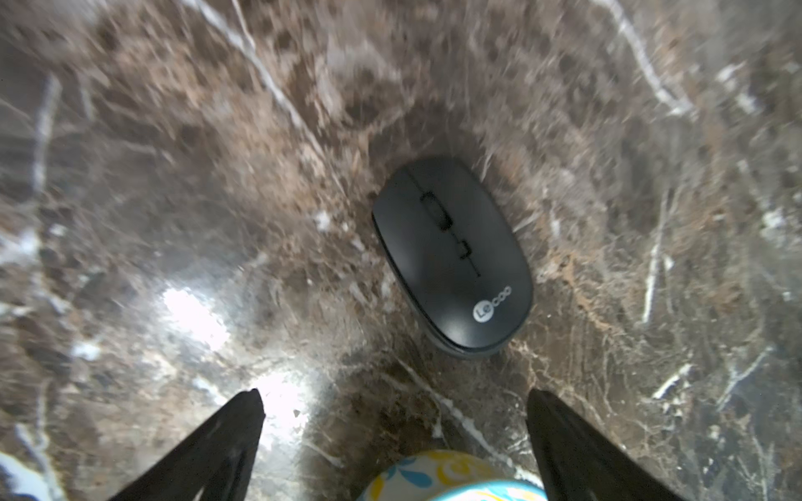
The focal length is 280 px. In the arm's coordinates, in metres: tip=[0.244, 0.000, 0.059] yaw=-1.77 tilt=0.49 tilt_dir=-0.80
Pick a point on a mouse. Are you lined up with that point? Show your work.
Mouse: pixel (447, 237)
Spot straight below the gripper: (367, 344)
Offset right in the picture: about 0.033 m
Offset up in the picture: about 0.050 m
Picture right, in the arm's axes = (cos(yaw), sin(yaw)) = (cos(-1.77), sin(-1.77)) = (-0.198, -0.980)
Picture up, in the arm's axes = (-sin(yaw), cos(yaw)) = (0.980, -0.198)
Move = offset right * picture right + offset up * picture up = 0.033 * (-0.198, -0.980) + 0.050 * (0.980, -0.198) = (0.042, -0.042) m
Goal = tip + move = (0.244, 0.000) + (0.042, -0.042) = (0.286, -0.042) m
Length of the move = sqrt(0.042^2 + (-0.042)^2) = 0.059 m
Lined up (within 0.02 m)? 0.059 >= 0.02, so no
